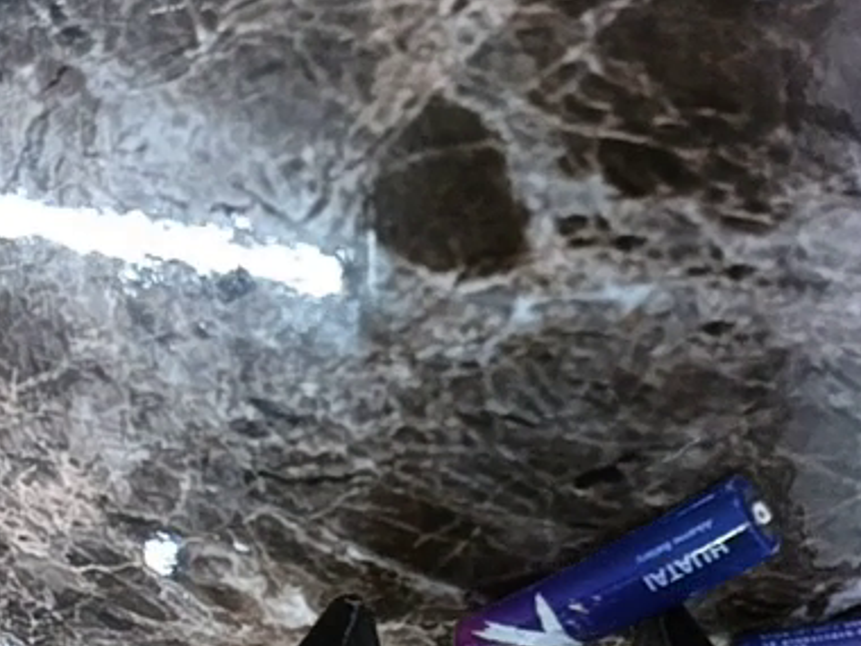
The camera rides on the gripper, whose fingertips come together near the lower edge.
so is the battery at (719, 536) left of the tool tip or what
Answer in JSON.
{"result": false}

